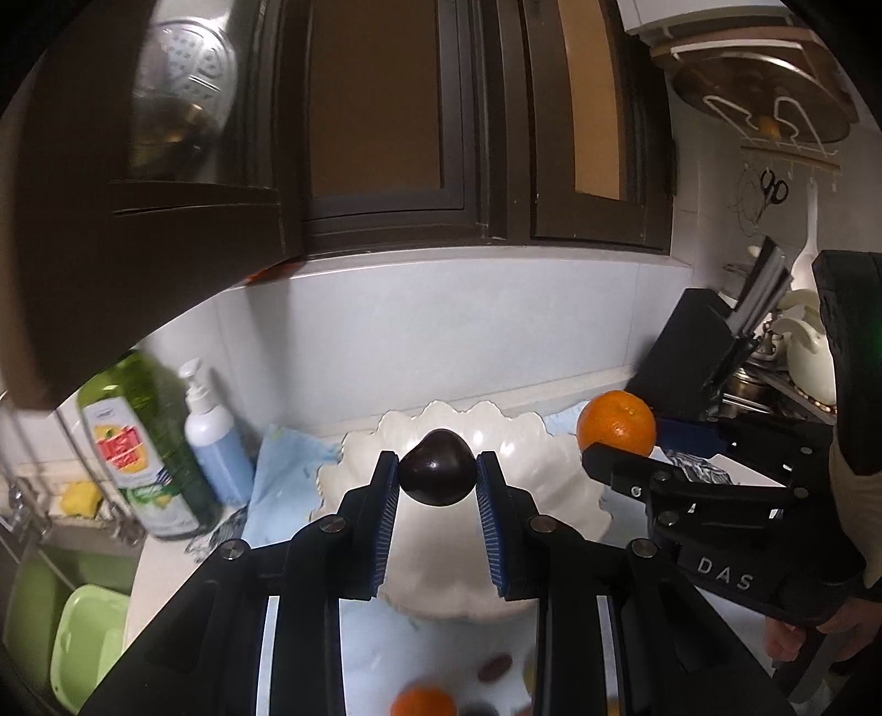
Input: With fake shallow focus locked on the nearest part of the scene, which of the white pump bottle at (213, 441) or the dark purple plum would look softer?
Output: The white pump bottle.
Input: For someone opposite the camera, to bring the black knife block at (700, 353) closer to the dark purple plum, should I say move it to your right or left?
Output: Right.
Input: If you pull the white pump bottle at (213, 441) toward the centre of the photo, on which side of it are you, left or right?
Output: Right.
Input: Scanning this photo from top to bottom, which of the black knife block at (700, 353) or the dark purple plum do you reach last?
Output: The dark purple plum.
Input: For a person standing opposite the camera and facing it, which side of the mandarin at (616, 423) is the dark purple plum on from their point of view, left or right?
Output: Right.
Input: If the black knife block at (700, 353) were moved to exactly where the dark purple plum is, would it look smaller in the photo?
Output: No.
